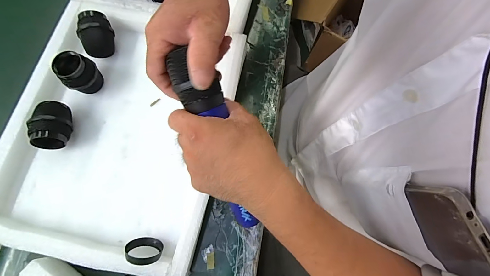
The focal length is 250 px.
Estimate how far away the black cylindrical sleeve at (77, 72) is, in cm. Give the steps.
Edges: (52, 60), (103, 85)
Real span ≈ 8.0 cm
Span in the image = √((103 − 52)² + (85 − 60)²) = 57 px
Distance from the camera = focal length × real span / span in the image = 250 × 8.0 / 57 = 35.1 cm
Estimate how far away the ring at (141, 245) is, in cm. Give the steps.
Edges: (124, 249), (163, 249)
Real span ≈ 4.8 cm
Span in the image = 163 − 124 = 39 px
Distance from the camera = focal length × real span / span in the image = 250 × 4.8 / 39 = 30.8 cm
